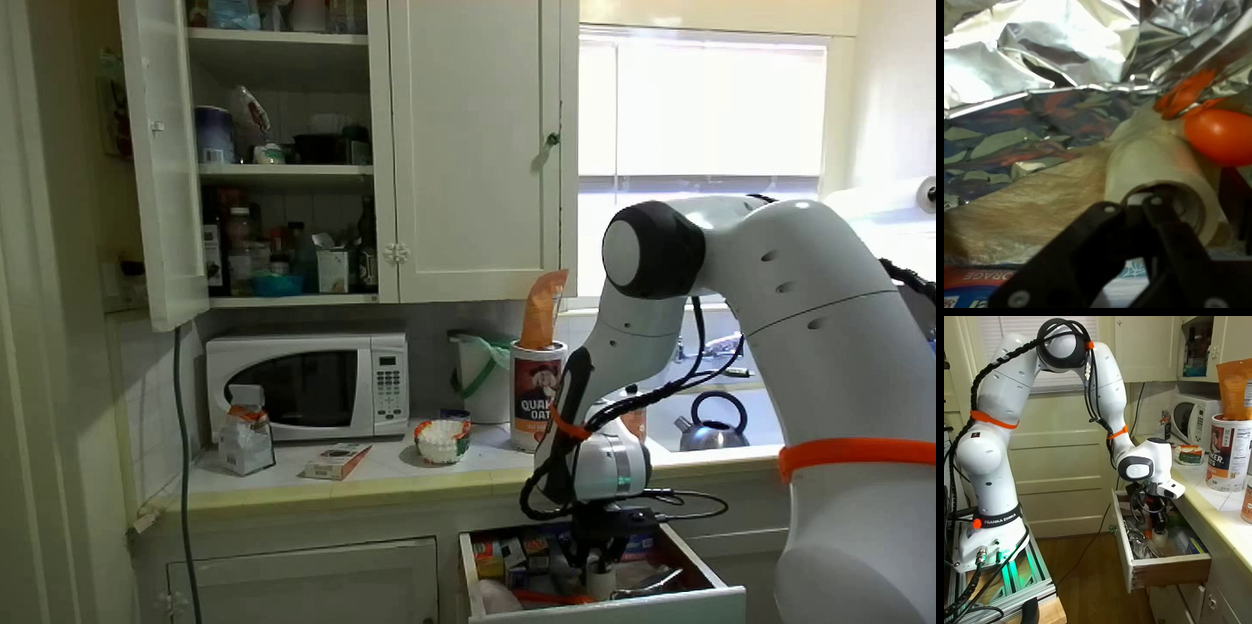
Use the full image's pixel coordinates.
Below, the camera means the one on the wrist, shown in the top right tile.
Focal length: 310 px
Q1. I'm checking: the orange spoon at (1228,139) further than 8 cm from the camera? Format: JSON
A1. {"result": true}

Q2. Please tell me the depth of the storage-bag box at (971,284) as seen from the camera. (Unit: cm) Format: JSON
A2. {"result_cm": 21.3}

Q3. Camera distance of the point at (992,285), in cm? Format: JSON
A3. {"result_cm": 21.0}

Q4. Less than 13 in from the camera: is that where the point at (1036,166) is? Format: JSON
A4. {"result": true}

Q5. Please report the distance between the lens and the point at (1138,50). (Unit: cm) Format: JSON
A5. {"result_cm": 14.4}

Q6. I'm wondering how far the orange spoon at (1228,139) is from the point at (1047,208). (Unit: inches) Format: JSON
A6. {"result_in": 4.7}

